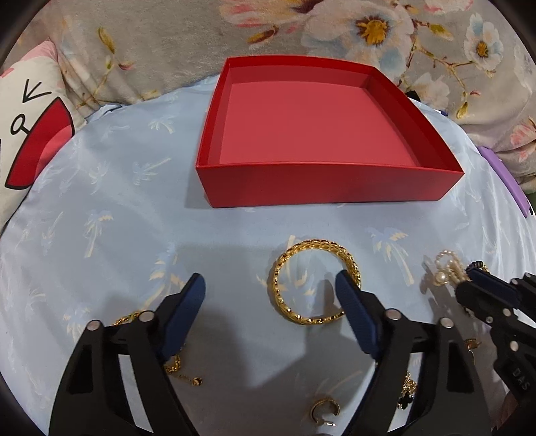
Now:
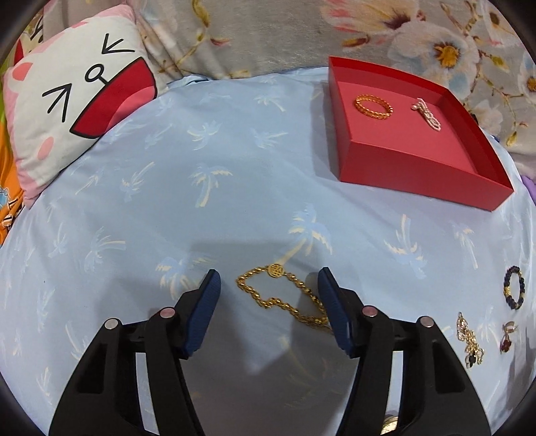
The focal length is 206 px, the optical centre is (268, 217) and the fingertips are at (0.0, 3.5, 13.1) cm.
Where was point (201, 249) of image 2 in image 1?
[86, 299]
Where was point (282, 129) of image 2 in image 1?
[167, 155]
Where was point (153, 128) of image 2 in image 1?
[66, 173]
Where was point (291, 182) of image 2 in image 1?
[159, 219]
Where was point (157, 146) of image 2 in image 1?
[67, 193]
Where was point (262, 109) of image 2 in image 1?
[153, 135]
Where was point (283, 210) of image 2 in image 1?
[149, 252]
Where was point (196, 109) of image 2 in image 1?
[94, 149]
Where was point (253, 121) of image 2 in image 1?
[140, 152]
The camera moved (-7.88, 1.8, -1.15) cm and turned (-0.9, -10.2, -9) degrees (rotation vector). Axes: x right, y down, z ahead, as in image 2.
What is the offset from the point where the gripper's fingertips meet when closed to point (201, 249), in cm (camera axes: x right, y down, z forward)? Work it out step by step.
In image 1: (86, 299)
Lens distortion: too large to triangulate
Estimated depth ≈ 13.8 cm
Right of the camera ≈ -4.7 cm
Down from the camera ≈ 2.2 cm
Offset = (right, down, depth) - fingertips = (-4.7, 2.2, 13.8) - (0.0, 3.5, 13.1) = (-4.7, -1.3, 0.7) cm
Between the fingers? maybe
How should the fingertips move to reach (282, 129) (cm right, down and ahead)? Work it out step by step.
In image 1: (167, 155)
Lens distortion: too large to triangulate
Estimated depth ≈ 22.1 cm
Right of the camera ≈ 1.7 cm
Down from the camera ≈ -10.1 cm
Offset = (right, down, depth) - fingertips = (1.7, -10.1, 22.1) - (0.0, 3.5, 13.1) = (1.7, -13.6, 9.0) cm
Between the fingers? no
